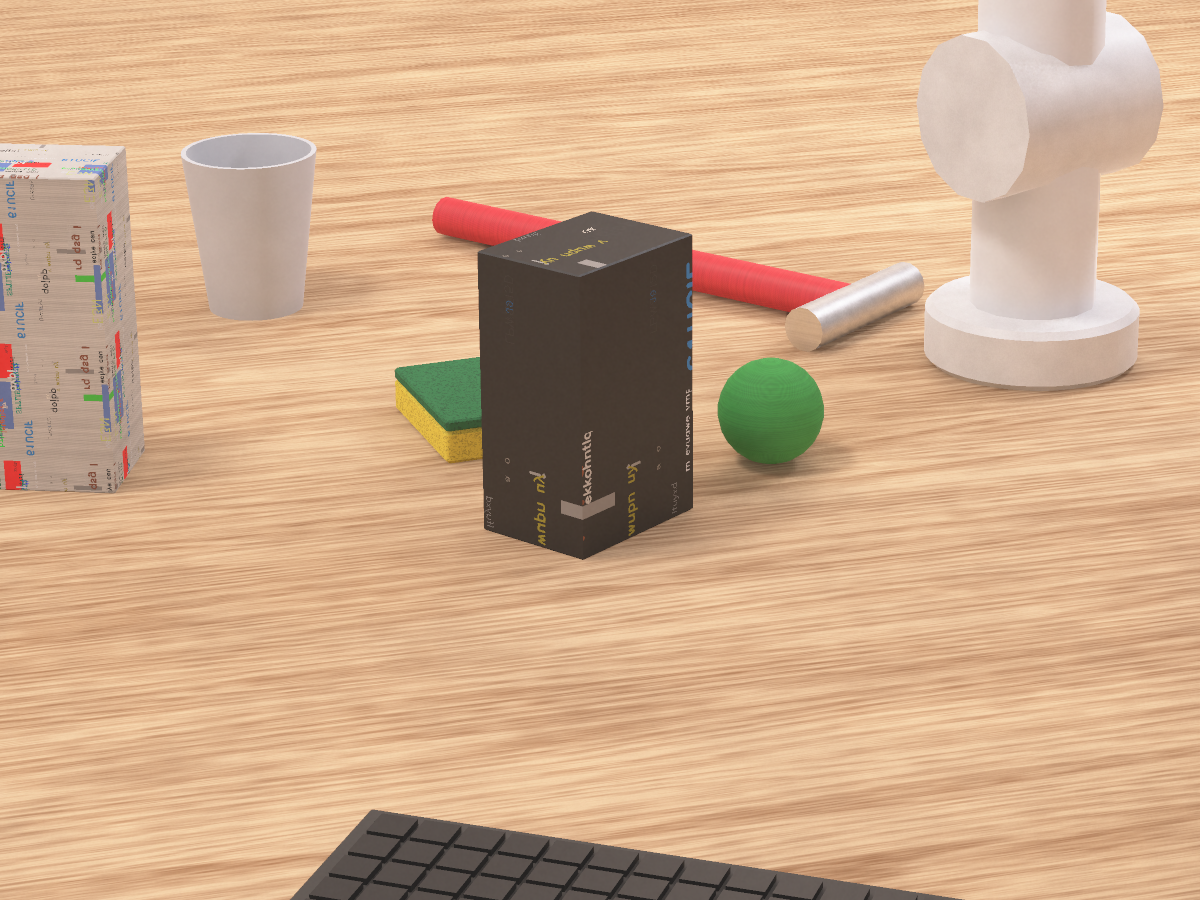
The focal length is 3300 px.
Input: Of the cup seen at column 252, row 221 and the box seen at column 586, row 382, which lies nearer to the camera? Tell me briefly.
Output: The box, I think.
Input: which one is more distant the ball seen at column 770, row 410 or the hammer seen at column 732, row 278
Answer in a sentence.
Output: That's the hammer.
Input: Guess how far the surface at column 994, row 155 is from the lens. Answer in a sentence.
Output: It's about 1.83 metres away.
